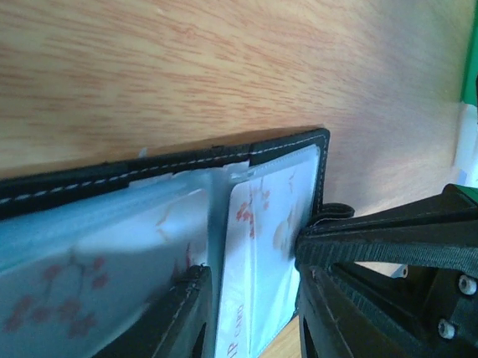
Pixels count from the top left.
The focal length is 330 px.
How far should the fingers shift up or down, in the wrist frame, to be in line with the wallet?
Up: 0.5 in
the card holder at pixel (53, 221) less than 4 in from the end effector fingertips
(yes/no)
Yes
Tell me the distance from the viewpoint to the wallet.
3.3 in
